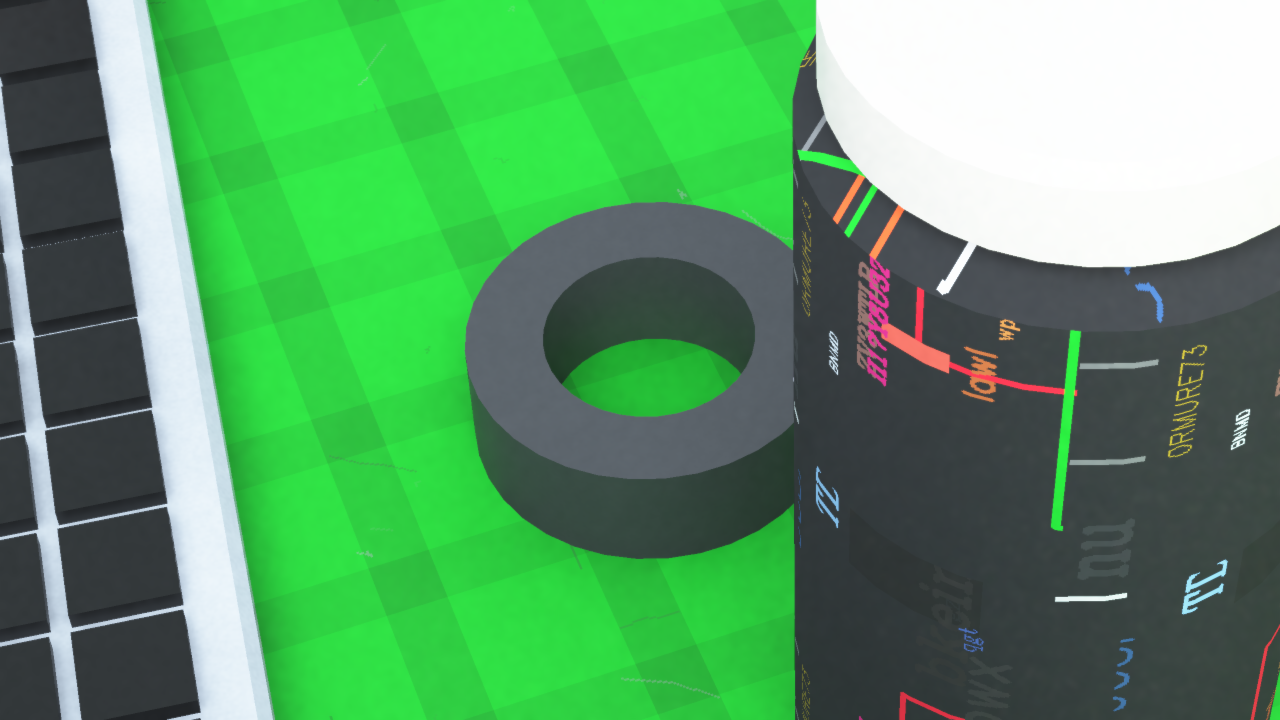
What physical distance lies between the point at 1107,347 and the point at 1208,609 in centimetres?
5.4

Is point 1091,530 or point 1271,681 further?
point 1271,681

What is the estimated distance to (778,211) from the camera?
499 mm

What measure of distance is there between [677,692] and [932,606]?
0.090 m

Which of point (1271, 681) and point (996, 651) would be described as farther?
point (1271, 681)

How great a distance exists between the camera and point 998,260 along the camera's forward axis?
312 mm

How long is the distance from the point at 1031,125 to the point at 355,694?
6.86 inches

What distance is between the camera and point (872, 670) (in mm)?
373

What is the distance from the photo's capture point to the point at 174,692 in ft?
1.376

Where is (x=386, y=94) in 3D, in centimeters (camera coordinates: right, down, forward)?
(-4.3, -4.5, 52.1)

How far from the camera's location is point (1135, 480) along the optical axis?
329mm

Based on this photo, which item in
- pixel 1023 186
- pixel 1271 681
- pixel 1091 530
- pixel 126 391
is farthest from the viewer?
pixel 126 391

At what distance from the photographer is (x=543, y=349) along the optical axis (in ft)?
1.496

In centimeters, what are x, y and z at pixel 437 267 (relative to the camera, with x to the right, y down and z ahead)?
(-3.3, -1.5, 49.4)

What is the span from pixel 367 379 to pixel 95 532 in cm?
5.8

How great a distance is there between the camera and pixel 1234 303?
0.312 m

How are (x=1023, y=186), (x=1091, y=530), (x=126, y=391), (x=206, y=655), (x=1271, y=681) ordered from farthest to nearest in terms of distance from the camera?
1. (x=126, y=391)
2. (x=206, y=655)
3. (x=1271, y=681)
4. (x=1091, y=530)
5. (x=1023, y=186)

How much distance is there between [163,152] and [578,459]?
9.9 centimetres

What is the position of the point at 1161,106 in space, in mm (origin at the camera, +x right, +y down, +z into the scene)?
(52, -25, 303)

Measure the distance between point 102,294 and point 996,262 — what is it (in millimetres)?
197

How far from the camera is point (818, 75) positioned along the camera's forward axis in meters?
0.323

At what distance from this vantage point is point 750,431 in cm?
44.4

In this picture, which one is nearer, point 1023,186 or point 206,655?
point 1023,186
